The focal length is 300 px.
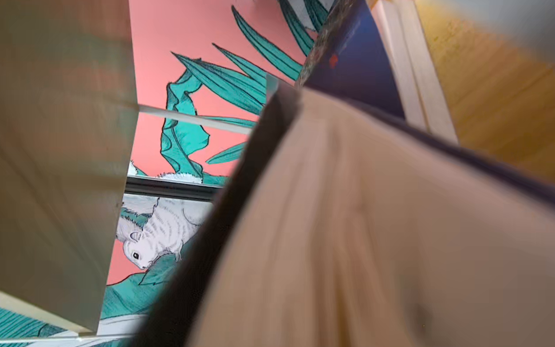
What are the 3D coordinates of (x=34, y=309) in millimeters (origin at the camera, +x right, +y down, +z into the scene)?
(-101, 53, 129)

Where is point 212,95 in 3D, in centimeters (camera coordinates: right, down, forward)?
(-10.8, -12.3, 53.0)

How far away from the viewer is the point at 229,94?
530 mm

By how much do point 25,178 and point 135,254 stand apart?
2.069 feet

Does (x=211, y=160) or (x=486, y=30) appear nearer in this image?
(x=486, y=30)

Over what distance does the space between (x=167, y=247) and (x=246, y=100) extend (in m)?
0.384

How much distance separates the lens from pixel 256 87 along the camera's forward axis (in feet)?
1.691

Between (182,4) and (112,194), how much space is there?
0.271 m

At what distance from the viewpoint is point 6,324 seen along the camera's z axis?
0.559m

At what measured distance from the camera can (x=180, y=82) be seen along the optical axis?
0.510 metres

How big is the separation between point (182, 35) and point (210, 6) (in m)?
0.063

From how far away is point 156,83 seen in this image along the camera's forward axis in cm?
51.2

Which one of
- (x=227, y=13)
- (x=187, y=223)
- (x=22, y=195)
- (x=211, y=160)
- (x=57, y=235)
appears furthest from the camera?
(x=187, y=223)

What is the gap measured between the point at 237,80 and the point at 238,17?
10.2 centimetres

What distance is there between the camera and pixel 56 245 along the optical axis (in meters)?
0.142

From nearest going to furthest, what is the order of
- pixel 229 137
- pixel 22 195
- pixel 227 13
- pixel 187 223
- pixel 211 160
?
pixel 22 195
pixel 227 13
pixel 229 137
pixel 211 160
pixel 187 223

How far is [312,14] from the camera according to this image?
40.9cm

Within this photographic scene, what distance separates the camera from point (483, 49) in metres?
0.123

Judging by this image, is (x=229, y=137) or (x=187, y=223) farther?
(x=187, y=223)

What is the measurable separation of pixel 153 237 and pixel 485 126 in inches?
28.18

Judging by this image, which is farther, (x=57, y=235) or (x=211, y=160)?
(x=211, y=160)

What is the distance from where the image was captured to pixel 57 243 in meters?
0.144

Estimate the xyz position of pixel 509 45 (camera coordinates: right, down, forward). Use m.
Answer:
(0.090, -0.046, 0.112)
